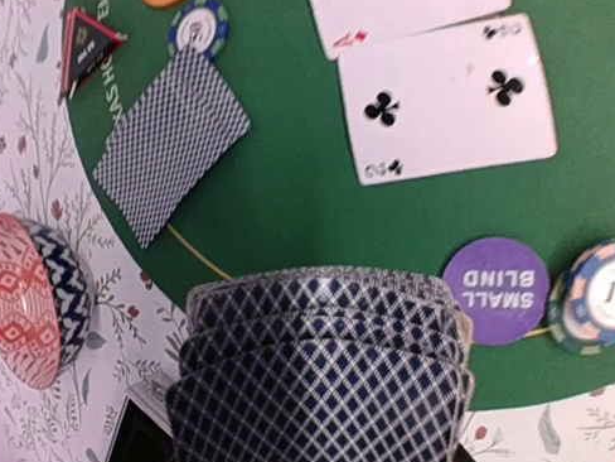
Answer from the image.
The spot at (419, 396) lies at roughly 2.6 in from the camera.
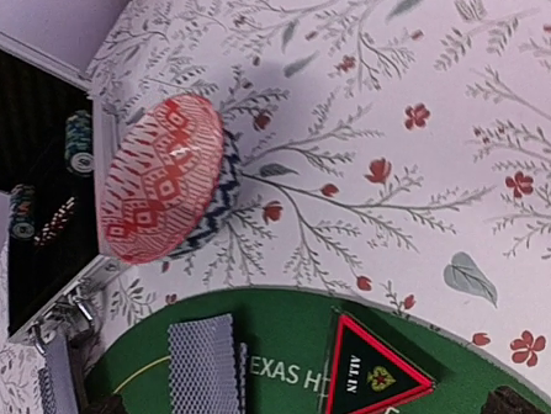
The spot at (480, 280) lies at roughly 7.3 in from the camera.
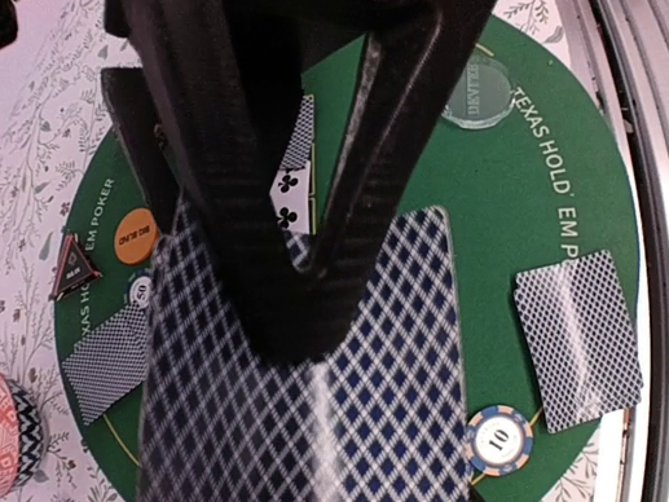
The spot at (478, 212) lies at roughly 10.4 in from the camera.
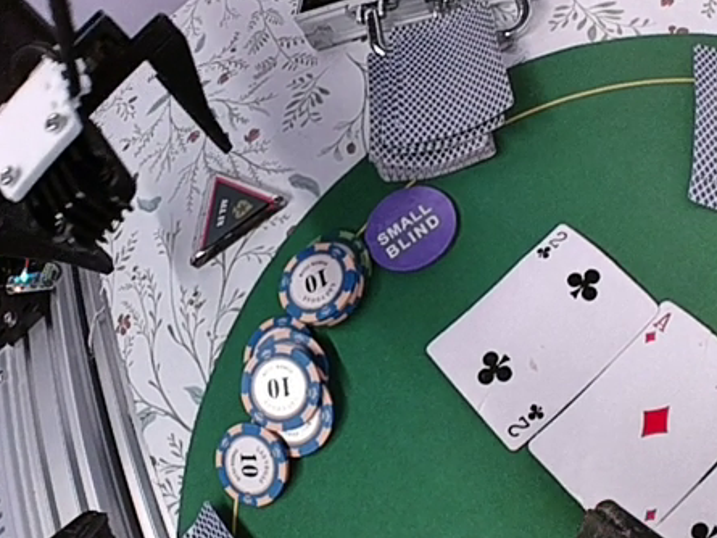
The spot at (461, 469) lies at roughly 8.3 in from the camera.
